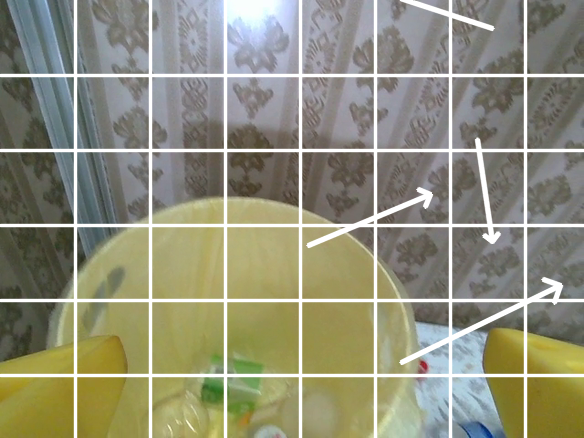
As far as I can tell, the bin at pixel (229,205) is thirty-eight centimetres from the camera.
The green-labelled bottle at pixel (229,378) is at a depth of forty-six centimetres.
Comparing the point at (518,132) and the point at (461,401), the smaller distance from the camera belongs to the point at (518,132).
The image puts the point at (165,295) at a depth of thirty-nine centimetres.
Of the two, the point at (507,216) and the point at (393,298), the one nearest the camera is the point at (393,298).
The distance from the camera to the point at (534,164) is forty-seven centimetres.
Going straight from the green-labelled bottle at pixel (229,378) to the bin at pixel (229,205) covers twenty-four centimetres.
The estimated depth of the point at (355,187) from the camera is fifty centimetres.
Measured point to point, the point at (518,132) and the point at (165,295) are forty-seven centimetres apart.
